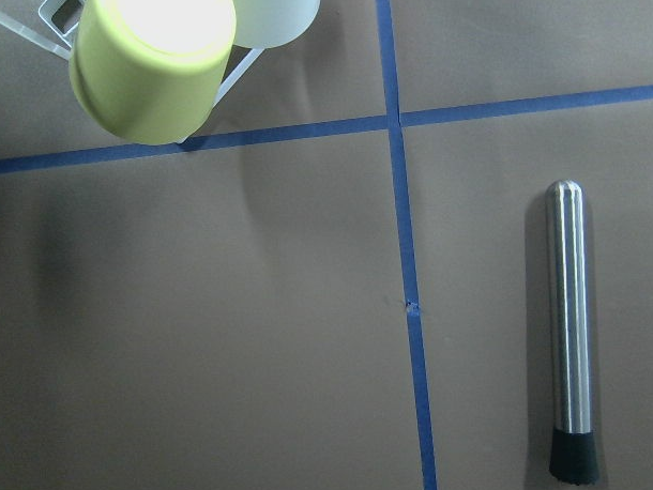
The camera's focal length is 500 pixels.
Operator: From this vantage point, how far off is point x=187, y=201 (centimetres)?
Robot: Roughly 35.9 cm from the viewpoint.
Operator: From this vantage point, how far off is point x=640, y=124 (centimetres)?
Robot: Roughly 34.5 cm from the viewpoint.
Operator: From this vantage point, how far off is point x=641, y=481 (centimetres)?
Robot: Roughly 36.1 cm from the viewpoint.
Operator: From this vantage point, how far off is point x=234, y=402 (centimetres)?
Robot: Roughly 36.7 cm from the viewpoint.
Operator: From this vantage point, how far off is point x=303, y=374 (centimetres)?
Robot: Roughly 36.4 cm from the viewpoint.
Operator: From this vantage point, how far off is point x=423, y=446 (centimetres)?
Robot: Roughly 36.5 cm from the viewpoint.
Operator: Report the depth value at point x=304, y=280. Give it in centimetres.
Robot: I'd estimate 36.0 cm.
